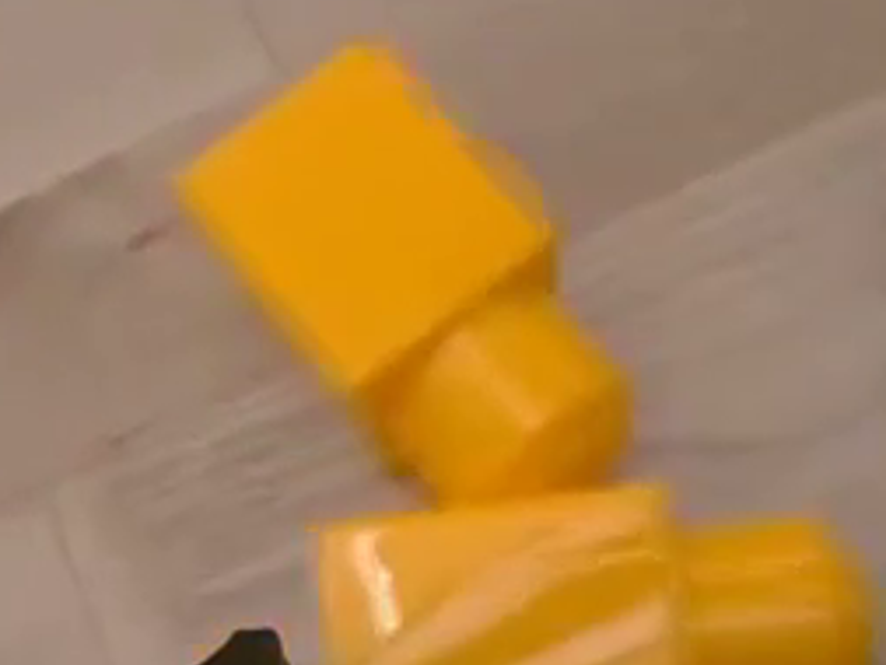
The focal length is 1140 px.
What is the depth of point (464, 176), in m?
0.13
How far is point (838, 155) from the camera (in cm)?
15.8
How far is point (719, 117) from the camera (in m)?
0.16
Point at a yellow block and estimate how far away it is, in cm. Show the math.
Location: (362, 211)
Edge pixels: (325, 380), (534, 204)
Size in pixels = √((534 - 325)² + (380 - 204)²) = 273 px
Physical size ≈ 3.1 cm
Depth = focal length × physical size / size in pixels = 1140 × 3.1 / 273 = 12.9 cm
